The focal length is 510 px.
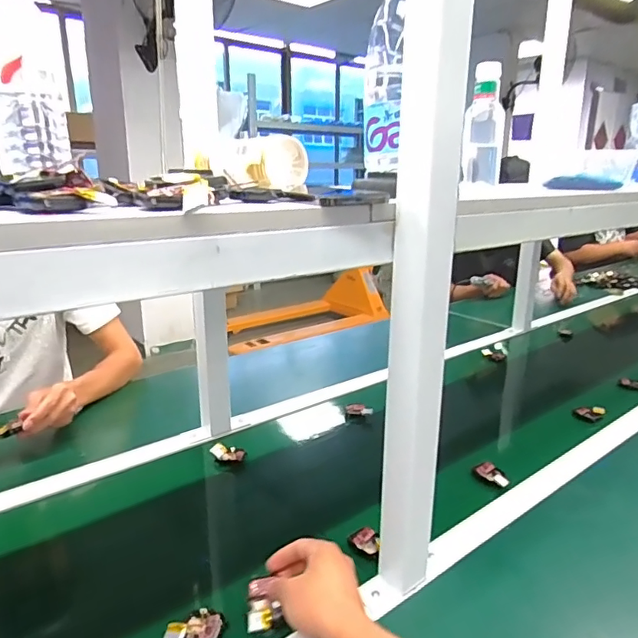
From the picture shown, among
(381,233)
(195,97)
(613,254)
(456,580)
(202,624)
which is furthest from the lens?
(613,254)

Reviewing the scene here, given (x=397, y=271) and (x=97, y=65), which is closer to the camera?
(x=397, y=271)

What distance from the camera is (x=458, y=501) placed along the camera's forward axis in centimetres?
76.3

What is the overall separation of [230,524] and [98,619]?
14.08 inches

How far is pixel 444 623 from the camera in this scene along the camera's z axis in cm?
64.9

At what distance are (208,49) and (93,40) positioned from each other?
2185 millimetres

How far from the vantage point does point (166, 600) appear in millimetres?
1068

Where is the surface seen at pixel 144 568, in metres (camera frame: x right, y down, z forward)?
(-0.364, 0.521, 1.075)

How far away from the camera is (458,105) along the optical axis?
0.438 m

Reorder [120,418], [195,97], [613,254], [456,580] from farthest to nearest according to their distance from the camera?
[613,254]
[120,418]
[195,97]
[456,580]

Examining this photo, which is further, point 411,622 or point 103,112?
point 103,112

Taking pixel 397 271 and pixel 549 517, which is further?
pixel 549 517

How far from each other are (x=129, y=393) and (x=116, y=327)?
0.143 m

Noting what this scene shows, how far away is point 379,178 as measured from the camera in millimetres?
546

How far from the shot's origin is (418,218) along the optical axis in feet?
1.482

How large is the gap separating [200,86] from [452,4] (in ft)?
1.470

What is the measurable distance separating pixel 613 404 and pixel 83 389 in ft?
3.485

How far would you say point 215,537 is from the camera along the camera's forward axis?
36.84 inches

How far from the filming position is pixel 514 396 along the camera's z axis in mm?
1422

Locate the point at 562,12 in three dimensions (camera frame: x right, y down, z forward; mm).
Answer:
(551, -694, 1165)

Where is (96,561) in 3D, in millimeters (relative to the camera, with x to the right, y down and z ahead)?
(-453, 493, 1045)

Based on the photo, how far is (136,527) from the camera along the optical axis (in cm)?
109.4

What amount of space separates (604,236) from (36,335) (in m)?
2.179
